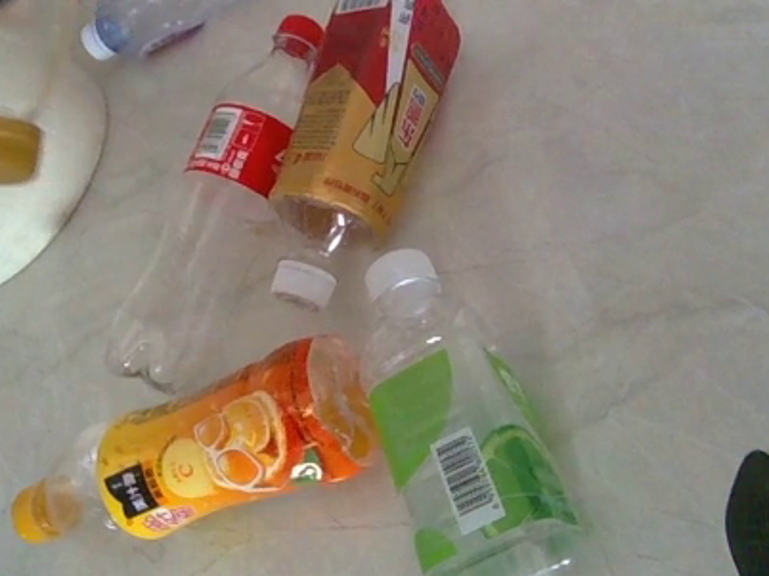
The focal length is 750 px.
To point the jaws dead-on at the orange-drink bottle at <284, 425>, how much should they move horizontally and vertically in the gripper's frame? left 2.8 cm, down 14.6 cm
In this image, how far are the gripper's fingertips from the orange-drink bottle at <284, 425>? 23.0 cm
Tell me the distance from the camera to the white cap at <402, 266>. 34.4 cm
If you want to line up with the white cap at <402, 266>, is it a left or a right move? right
